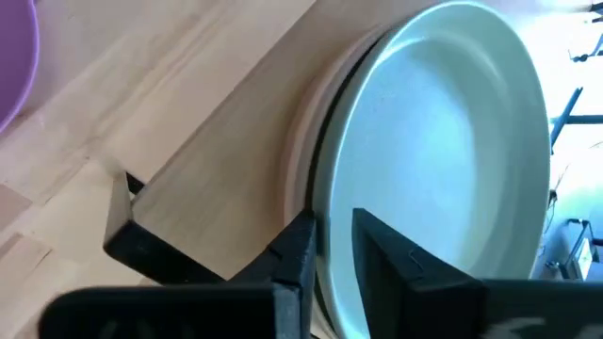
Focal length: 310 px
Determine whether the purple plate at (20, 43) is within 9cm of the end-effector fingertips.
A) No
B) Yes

A

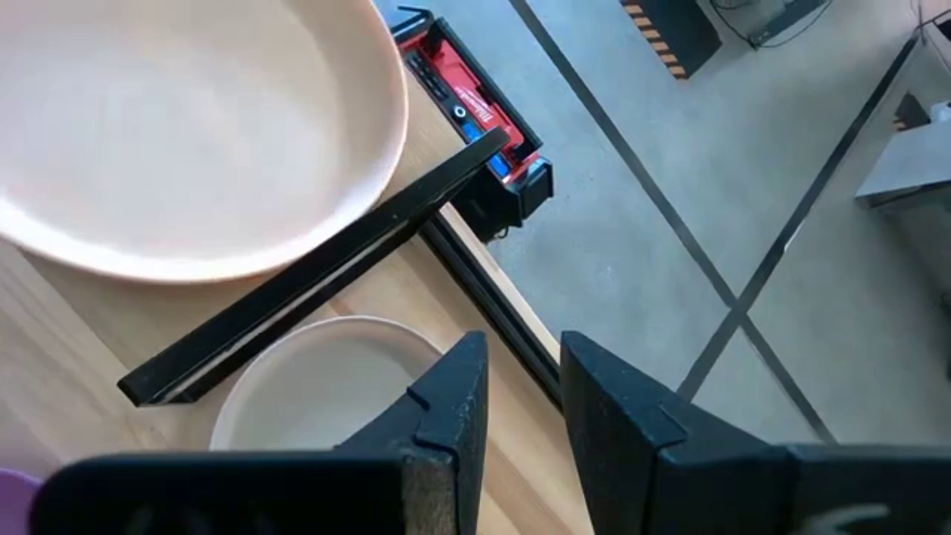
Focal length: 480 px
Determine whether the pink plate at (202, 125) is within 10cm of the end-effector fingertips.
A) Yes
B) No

B

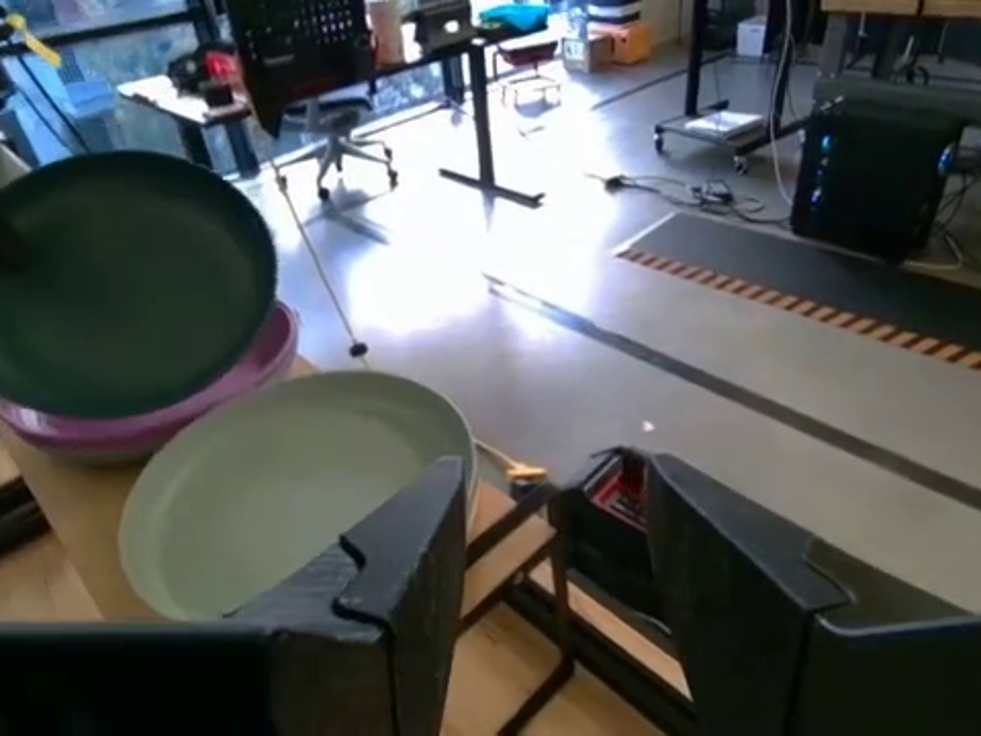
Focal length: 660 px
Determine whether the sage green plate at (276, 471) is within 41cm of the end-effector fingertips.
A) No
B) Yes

B

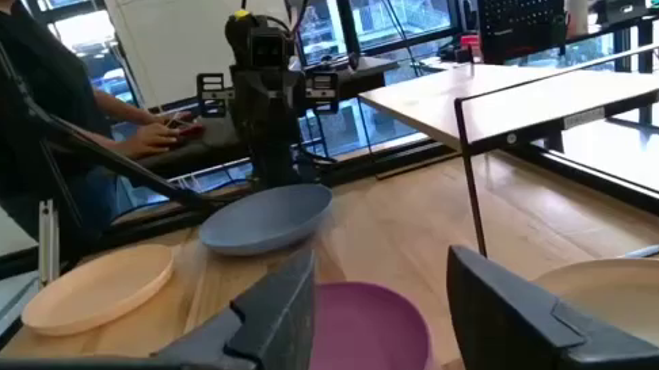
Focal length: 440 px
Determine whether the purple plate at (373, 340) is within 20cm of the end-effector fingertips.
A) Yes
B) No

B

